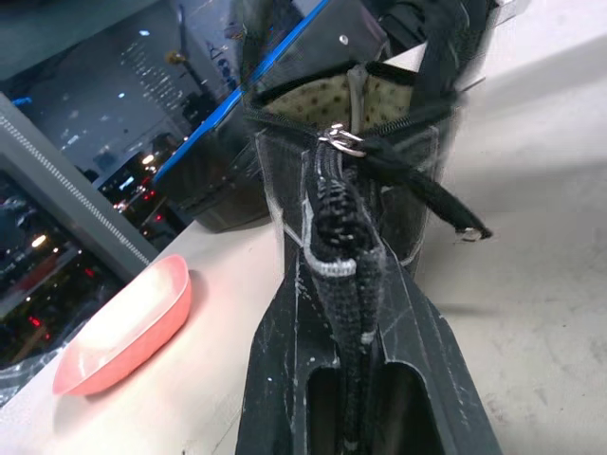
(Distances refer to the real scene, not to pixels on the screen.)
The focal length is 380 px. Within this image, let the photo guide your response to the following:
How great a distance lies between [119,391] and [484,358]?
0.294m

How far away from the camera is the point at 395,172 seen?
3.28 inches

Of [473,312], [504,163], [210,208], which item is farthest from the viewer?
[210,208]

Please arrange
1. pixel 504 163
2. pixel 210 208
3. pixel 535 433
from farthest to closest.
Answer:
pixel 210 208 > pixel 504 163 > pixel 535 433

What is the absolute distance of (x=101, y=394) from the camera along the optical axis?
0.326 m

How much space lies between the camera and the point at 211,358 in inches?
10.58

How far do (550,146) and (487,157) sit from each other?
39 millimetres

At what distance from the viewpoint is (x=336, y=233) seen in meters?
0.063

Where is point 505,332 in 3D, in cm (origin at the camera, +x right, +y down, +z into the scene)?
(8.0, 4.2, 14.7)

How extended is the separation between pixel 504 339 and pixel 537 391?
24 mm

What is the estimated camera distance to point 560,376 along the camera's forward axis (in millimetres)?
123

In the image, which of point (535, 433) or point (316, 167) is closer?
point (316, 167)

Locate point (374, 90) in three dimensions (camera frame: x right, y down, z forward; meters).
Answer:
(0.031, -0.061, 0.167)

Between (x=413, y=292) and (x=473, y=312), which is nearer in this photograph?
(x=413, y=292)

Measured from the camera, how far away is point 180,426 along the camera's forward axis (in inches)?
8.93

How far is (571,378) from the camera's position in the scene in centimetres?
12.1

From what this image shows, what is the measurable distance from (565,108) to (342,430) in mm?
270

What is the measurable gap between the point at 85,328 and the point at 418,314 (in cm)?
40.1

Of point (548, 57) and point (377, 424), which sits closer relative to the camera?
point (377, 424)

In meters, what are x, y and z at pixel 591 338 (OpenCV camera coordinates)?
(0.099, 0.039, 0.127)

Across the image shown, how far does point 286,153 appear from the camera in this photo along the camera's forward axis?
0.102m

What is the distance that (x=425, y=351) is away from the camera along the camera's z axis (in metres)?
0.061
